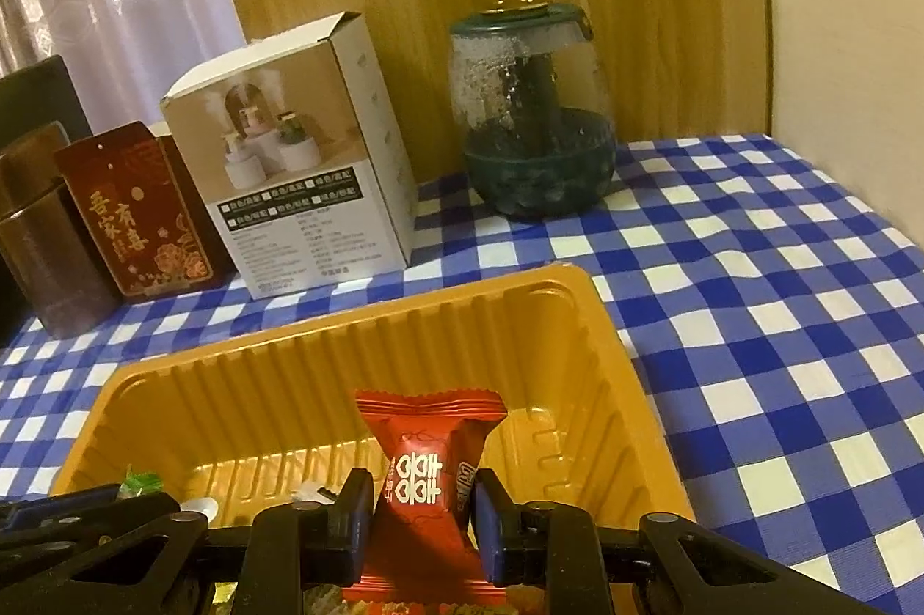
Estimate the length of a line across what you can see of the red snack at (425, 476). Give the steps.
True span ≈ 5.4 cm
Edges: (425, 603), (426, 396)
Span in the image = √((426 - 425)² + (603 - 396)²) = 207 px
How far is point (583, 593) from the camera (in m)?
0.066
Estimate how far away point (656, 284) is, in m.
0.336
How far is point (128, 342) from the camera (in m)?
0.432
